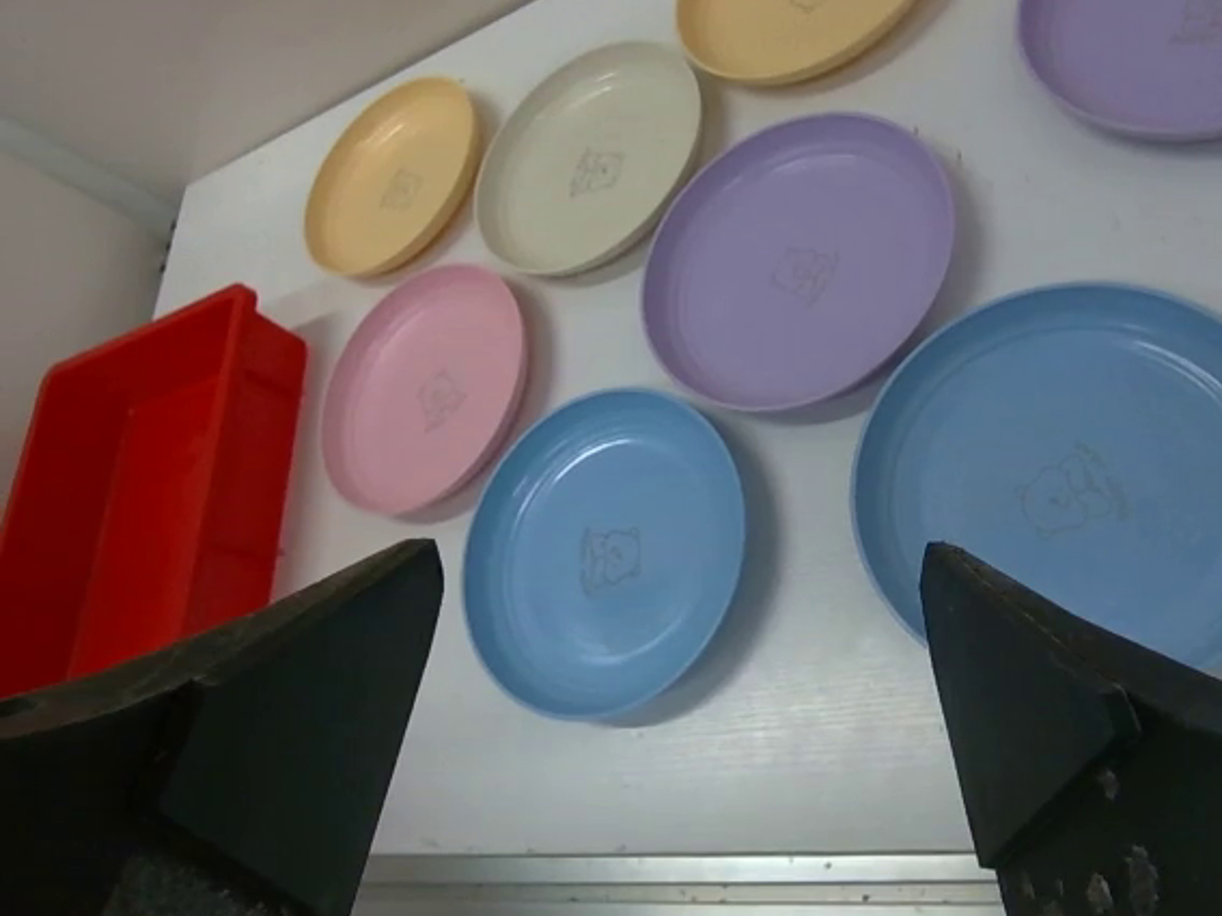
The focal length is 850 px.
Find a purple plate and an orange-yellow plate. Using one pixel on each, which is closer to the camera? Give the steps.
Purple plate: at (798, 261), depth ≈ 52.2 cm
Orange-yellow plate: at (395, 179), depth ≈ 75.5 cm
Comparison: 52.2 < 75.5
Closer: purple plate
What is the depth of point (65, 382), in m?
0.785
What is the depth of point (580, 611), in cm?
51.2
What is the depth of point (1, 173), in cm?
85.6
